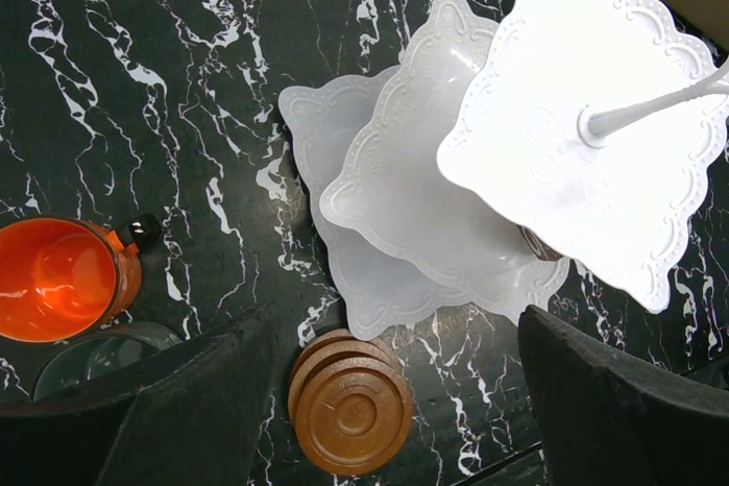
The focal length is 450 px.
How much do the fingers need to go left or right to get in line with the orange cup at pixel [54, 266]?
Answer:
28.4 cm to the left
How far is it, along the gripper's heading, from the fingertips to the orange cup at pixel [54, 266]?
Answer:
14.3 cm
